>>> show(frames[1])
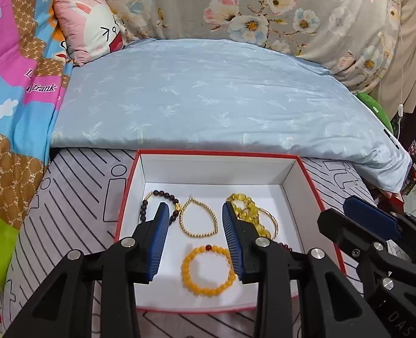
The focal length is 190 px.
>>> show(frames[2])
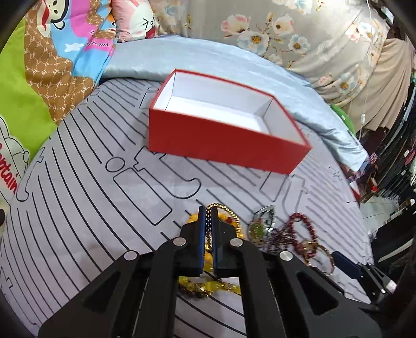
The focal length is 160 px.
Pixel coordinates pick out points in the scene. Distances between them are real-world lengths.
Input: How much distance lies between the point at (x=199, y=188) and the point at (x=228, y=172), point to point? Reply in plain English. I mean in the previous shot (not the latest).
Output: Measured in 3D, the distance from the point at (x=199, y=188) to the point at (x=228, y=172) is 48 millimeters.
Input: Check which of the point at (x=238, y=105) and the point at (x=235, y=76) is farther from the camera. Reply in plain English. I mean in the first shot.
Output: Of the point at (x=238, y=105) and the point at (x=235, y=76), the more remote from the camera is the point at (x=235, y=76).
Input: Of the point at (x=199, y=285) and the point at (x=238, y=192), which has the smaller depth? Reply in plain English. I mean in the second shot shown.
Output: Comparing the point at (x=199, y=285) and the point at (x=238, y=192), the smaller distance from the camera belongs to the point at (x=199, y=285).
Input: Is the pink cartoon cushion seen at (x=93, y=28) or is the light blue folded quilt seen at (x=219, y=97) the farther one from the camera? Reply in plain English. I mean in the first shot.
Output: In terms of distance to the camera, between the pink cartoon cushion seen at (x=93, y=28) and the light blue folded quilt seen at (x=219, y=97) the larger belongs to the pink cartoon cushion.
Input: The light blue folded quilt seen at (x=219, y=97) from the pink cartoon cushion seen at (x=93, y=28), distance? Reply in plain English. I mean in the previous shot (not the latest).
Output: Between the light blue folded quilt seen at (x=219, y=97) and the pink cartoon cushion seen at (x=93, y=28), the distance is 628 millimeters.
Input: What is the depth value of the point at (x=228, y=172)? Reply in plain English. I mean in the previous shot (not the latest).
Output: The z-distance from the camera to the point at (x=228, y=172) is 266 millimeters.
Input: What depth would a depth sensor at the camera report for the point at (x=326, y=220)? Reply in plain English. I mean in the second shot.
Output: The scene depth at the point at (x=326, y=220) is 206 millimeters.
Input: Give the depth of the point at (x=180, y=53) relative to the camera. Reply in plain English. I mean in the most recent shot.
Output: The point at (x=180, y=53) sits 482 millimeters from the camera.
